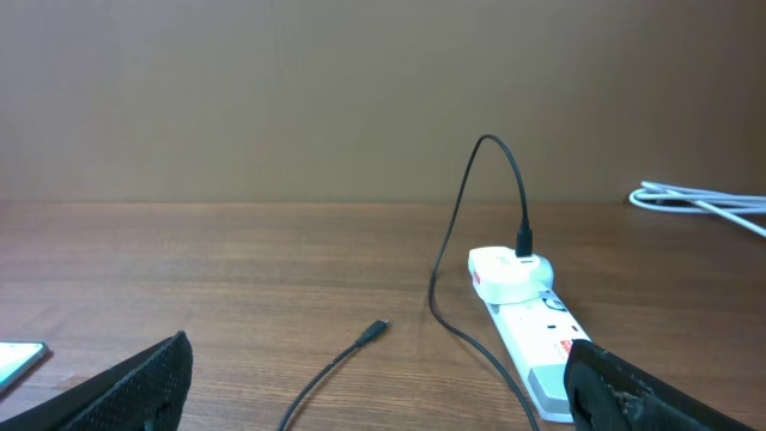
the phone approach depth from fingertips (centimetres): 18.9
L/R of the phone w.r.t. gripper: left
